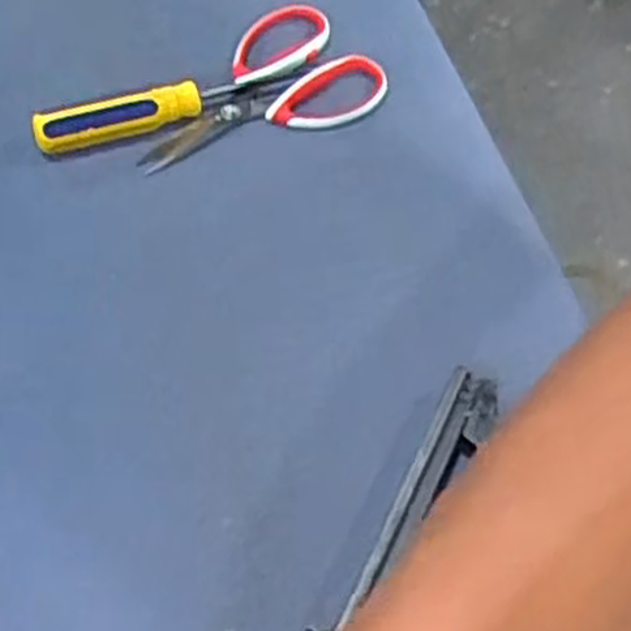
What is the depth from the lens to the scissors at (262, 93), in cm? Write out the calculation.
Edge pixels: (143, 156), (388, 93)
Real size across the view ~ 18.3 cm
Size in the image = sqrt((388 - 143)**2 + (156 - 93)**2) = 253 px
Focal length ~ 970 px
Distance = focal length * real size / size in the image = 970 * 18.3 / 253 = 70.2 cm
